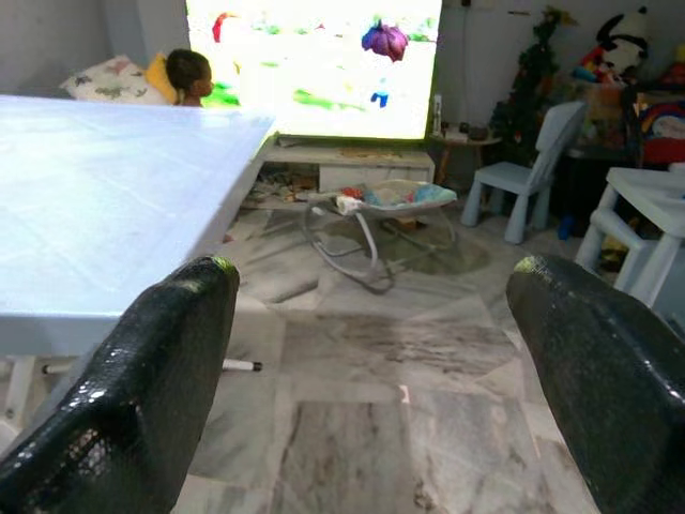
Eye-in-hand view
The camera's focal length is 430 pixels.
> Does pixel (134, 190) lie beyond 100 centimeters of the camera?
A: Yes B: No
B
> For pixel (515, 462) and pixel (157, 238), which is farther from the camera?
A: pixel (157, 238) B: pixel (515, 462)
B
> Pixel (482, 390): less than 60 centimeters from camera?
A: Yes B: No
B
> Tell me if pixel (648, 405) is nearer to the camera than 10 centimeters.
A: Yes B: No
A
> Which is more close to camera, pixel (275, 368) or pixel (115, 358)?
A: pixel (275, 368) B: pixel (115, 358)
B
> dist pixel (515, 462) to pixel (157, 238)?
A: 28.5 centimeters B: 15.5 centimeters C: 96.3 centimeters D: 52.4 centimeters
C
> How far would I have to move to get from pixel (275, 368) to pixel (648, 405) in a straight line?
A: 123.9 centimeters B: 80.2 centimeters C: 51.9 centimeters D: 33.5 centimeters
A
